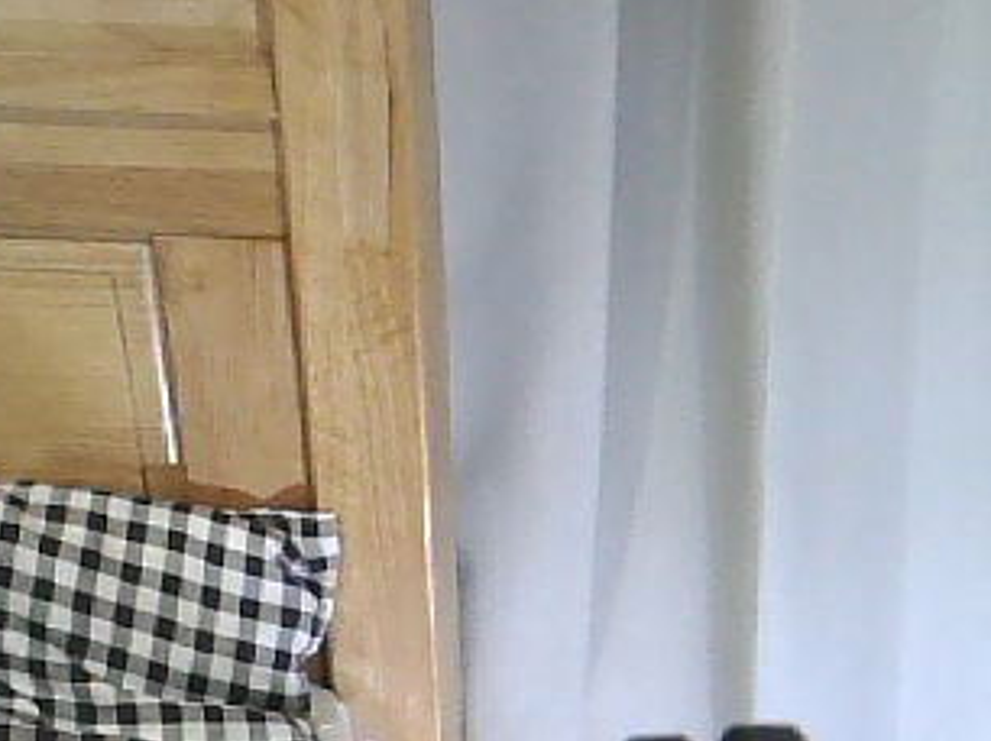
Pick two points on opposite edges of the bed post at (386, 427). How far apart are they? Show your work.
Real size: about 7.0 cm
Edge pixels: (307, 431), (446, 424)
Size in pixels = sqrt((446 - 307)^2 + (431 - 424)^2) = 139 px
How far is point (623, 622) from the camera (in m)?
0.956
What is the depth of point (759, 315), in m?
0.823
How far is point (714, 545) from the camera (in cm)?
90.9
